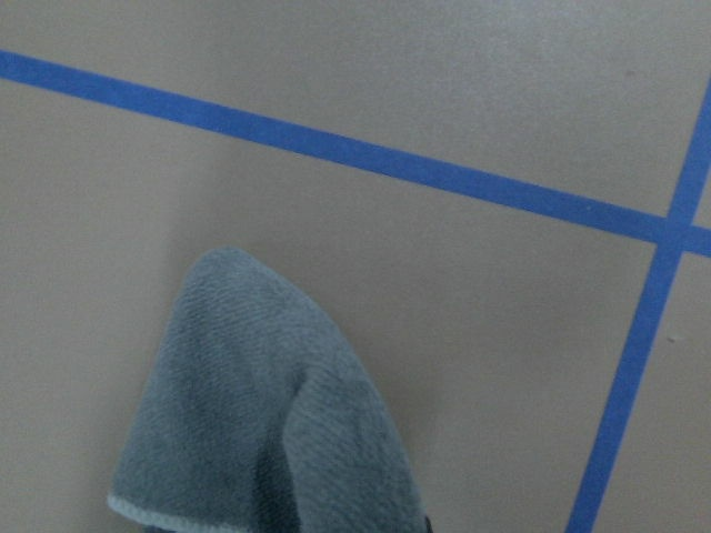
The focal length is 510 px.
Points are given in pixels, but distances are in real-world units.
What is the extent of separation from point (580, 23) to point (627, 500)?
0.591 ft

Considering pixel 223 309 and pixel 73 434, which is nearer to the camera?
pixel 223 309

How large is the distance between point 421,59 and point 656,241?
109 millimetres

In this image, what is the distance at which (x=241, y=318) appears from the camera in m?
0.179

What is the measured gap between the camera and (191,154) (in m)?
0.191

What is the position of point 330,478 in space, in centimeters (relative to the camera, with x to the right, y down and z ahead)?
(-0.7, 6.0, 14.5)

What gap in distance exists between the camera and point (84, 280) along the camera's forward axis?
19.6 cm

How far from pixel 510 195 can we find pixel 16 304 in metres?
0.193

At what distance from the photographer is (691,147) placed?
7.33 inches

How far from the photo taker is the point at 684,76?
184 mm

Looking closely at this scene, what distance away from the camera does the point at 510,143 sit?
188 millimetres

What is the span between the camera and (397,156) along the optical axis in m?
0.189

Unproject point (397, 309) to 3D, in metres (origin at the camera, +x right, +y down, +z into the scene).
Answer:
(0.015, 0.017, 0.194)

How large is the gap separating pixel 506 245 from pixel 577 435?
0.258ft

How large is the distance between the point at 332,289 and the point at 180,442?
0.075 meters

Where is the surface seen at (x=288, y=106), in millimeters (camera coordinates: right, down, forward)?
(-25, -58, 188)

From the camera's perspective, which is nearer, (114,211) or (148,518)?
(148,518)

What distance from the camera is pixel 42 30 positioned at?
0.617 ft

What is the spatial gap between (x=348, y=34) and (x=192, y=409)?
143 mm

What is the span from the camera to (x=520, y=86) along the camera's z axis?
186 mm
